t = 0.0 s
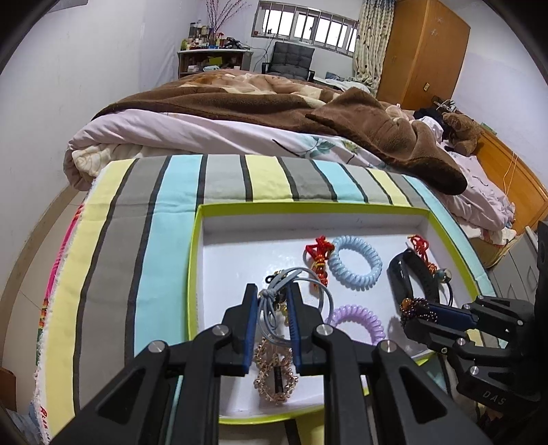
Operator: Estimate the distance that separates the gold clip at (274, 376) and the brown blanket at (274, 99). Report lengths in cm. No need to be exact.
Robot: roughly 68 centimetres
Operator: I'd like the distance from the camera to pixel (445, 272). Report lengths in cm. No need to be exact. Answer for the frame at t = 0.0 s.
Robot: roughly 17 centimetres
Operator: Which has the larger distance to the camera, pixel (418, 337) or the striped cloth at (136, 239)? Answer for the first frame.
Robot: the striped cloth at (136, 239)
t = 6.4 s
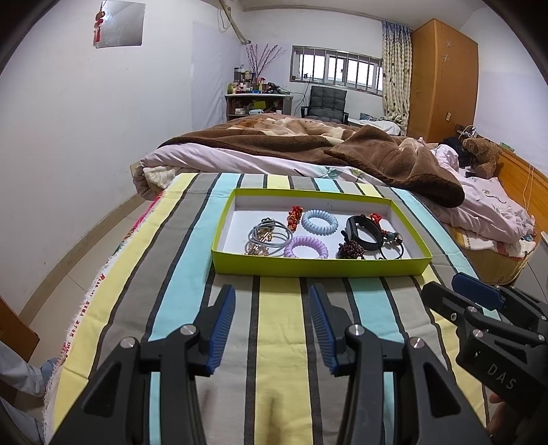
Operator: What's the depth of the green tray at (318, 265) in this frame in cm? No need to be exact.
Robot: roughly 22 centimetres
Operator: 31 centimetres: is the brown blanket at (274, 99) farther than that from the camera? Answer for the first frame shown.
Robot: yes
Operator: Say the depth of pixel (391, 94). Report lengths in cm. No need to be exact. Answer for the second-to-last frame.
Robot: roughly 147 centimetres
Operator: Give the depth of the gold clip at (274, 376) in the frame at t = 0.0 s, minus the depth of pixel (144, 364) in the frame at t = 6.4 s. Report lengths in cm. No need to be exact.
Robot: 5 centimetres
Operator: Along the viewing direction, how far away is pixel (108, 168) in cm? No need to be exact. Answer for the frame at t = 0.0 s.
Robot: roughly 22 centimetres
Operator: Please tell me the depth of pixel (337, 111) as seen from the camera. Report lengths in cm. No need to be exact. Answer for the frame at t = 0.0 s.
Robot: roughly 54 centimetres
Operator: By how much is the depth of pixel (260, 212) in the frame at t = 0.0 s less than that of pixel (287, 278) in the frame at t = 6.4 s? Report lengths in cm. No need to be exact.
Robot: 6 centimetres
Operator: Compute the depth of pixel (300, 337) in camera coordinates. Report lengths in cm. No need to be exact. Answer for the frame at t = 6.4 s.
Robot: roughly 18 centimetres
